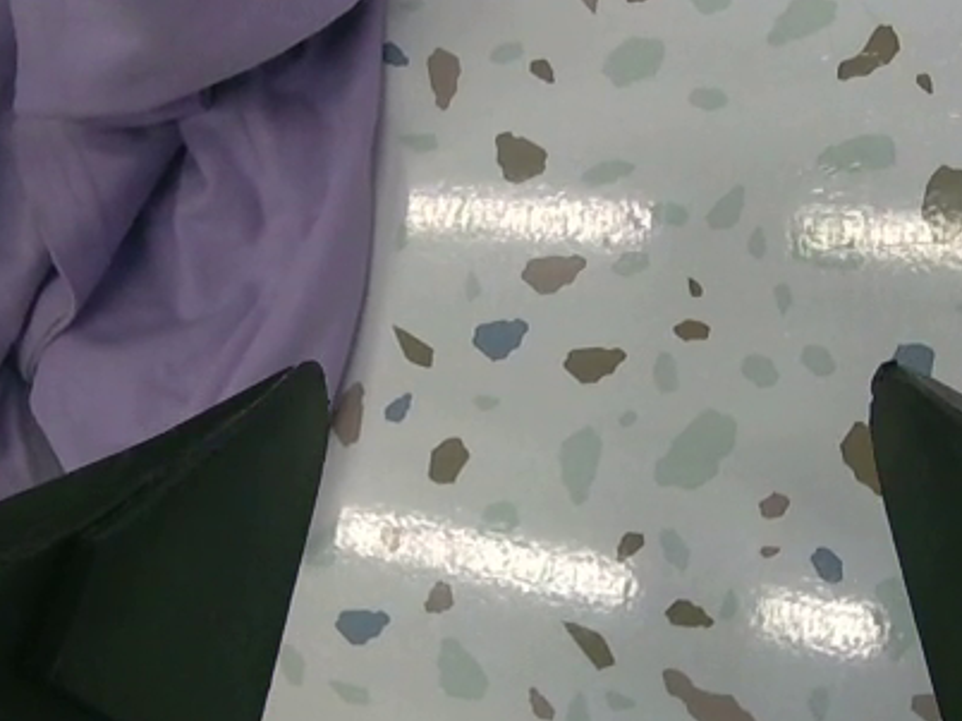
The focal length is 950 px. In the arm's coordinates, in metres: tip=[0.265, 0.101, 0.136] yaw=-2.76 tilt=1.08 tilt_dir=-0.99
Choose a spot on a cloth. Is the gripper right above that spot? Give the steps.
Cloth: pixel (137, 235)
Spot straight below the gripper: (759, 409)
Error right in the picture: about -0.202 m
Error up in the picture: about 0.060 m
Picture right, in the arm's axes = (cos(yaw), sin(yaw)) = (cos(-2.76), sin(-2.76)) = (-0.928, -0.372)
Picture up, in the arm's axes = (-sin(yaw), cos(yaw)) = (0.372, -0.928)
Move = error right * picture right + error up * picture up = -0.202 * (-0.928, -0.372) + 0.060 * (0.372, -0.928) = (0.210, 0.019) m
New position = tip + move = (0.265, 0.101) + (0.210, 0.019) = (0.475, 0.120) m
Length of the move = sqrt(0.210^2 + 0.019^2) = 0.211 m
Lined up (within 0.02 m)? 0.211 >= 0.02, so no
